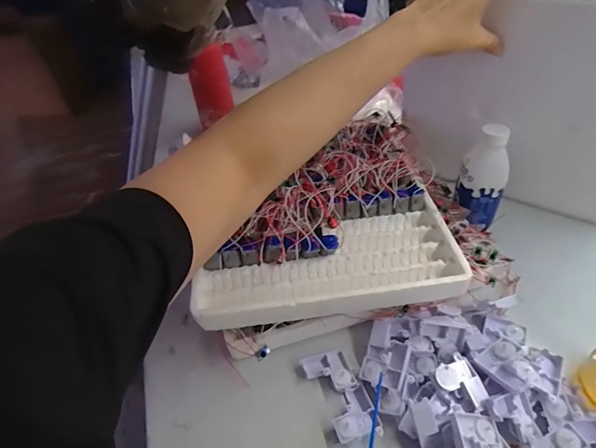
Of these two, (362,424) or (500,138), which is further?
(500,138)

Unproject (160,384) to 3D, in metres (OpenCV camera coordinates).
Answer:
(-0.146, 0.169, 0.405)

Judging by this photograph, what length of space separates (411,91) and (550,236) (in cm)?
28.8

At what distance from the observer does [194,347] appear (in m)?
0.44

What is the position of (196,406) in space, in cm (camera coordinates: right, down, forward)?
(-10.3, 18.4, 38.6)

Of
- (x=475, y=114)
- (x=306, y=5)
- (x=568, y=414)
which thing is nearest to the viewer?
(x=568, y=414)

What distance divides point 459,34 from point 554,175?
0.26m

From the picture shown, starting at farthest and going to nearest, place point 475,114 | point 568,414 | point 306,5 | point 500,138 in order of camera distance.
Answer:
point 306,5 → point 475,114 → point 500,138 → point 568,414

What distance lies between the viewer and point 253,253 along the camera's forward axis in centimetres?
41.3

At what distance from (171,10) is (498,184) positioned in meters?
0.41

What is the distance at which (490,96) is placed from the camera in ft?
1.63

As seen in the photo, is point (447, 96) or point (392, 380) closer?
point (392, 380)

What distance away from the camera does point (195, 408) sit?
385 mm

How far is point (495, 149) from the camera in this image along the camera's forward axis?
45.6 centimetres

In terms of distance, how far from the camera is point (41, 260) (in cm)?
21.8

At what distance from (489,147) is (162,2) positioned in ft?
1.25

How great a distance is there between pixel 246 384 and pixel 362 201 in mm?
239

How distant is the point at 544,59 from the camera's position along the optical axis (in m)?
0.44

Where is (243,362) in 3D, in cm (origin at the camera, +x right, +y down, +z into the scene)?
(-5.9, 15.0, 41.6)

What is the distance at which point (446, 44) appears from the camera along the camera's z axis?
0.39 metres

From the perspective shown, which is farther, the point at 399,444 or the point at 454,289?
the point at 454,289

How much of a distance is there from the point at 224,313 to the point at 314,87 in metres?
0.23

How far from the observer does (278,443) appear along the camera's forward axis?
1.173ft
